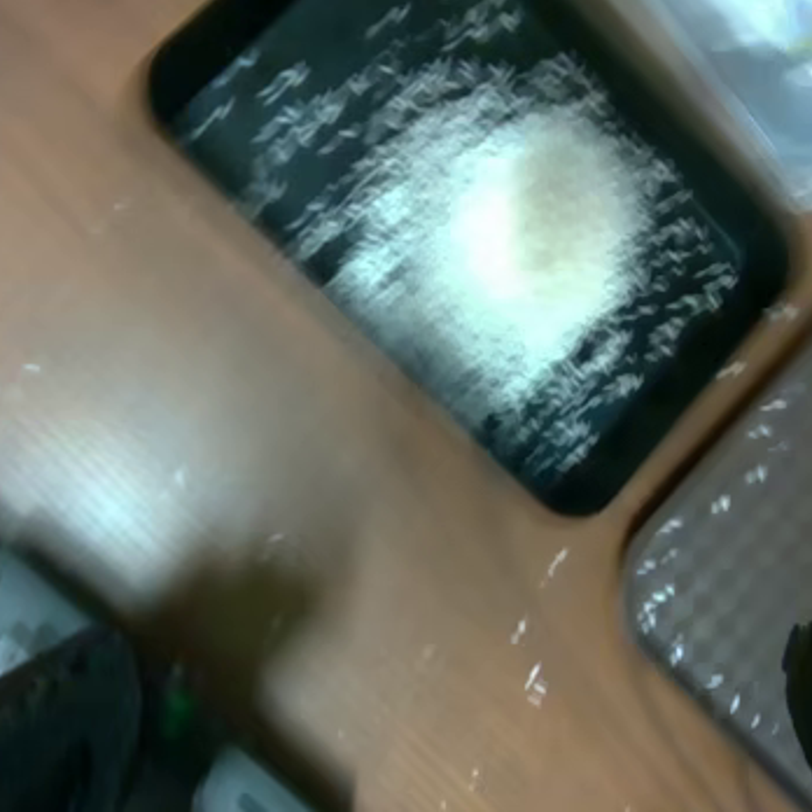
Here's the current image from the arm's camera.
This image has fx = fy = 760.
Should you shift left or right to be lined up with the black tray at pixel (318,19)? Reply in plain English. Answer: Left.
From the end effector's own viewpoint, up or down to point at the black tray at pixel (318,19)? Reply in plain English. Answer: Should be up.
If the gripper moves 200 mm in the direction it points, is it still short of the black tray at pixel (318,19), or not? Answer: Yes
